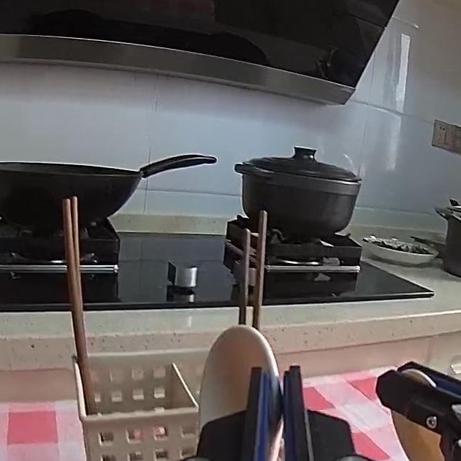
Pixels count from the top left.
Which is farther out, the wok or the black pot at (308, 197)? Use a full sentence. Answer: Comparing how far the wok and the black pot at (308, 197) are from the camera, the farther is the black pot.
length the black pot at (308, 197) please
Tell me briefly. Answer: At its longest, the black pot at (308, 197) measures roughly 22.4cm.
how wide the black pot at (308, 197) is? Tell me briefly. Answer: Edge to edge, the black pot at (308, 197) spans 15.6cm.
